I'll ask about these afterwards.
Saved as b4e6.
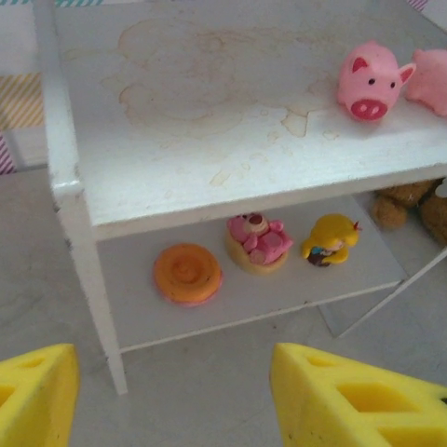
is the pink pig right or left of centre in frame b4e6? Right
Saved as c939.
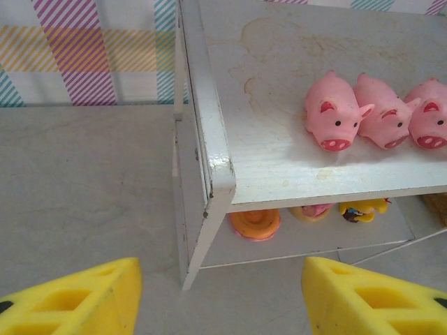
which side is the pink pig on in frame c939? Right
